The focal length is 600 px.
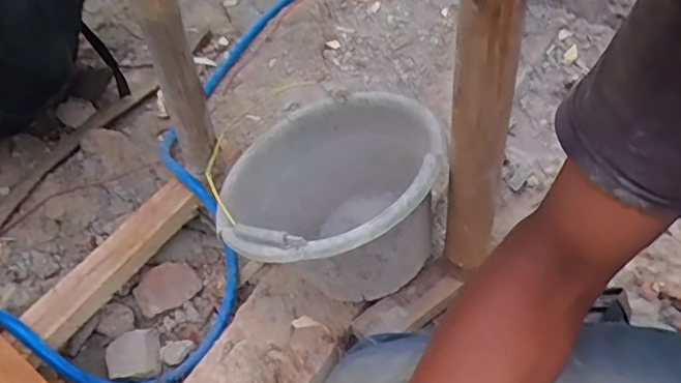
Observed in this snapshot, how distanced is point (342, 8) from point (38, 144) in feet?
2.538

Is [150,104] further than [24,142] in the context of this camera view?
Yes

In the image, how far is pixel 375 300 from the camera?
33.89 inches

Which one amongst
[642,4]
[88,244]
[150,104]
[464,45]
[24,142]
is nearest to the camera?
[642,4]

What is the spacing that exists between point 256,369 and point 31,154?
2.290 feet

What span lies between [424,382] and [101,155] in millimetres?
938

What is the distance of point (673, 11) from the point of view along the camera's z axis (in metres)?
0.282

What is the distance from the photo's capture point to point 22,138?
120.7 centimetres

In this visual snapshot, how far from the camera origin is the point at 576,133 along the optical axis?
1.145ft

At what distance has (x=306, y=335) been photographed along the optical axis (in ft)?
2.788

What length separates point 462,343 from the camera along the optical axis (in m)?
0.394

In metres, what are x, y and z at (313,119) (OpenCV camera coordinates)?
(-0.038, -0.100, 0.840)

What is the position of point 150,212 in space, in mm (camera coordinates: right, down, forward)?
(-300, 34, 952)

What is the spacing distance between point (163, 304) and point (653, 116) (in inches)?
32.92

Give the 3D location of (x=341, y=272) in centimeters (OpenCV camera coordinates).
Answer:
(0.1, 10.5, 77.7)

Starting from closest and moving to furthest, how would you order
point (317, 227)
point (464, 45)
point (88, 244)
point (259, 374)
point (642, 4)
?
point (642, 4), point (464, 45), point (259, 374), point (317, 227), point (88, 244)

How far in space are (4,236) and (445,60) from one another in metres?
0.909

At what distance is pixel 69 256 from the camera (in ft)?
3.483

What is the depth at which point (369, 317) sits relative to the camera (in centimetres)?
84.5

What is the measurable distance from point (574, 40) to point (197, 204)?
34.04 inches

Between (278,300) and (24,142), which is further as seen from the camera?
(24,142)

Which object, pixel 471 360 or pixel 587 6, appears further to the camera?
pixel 587 6

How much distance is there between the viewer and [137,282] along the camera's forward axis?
3.209ft
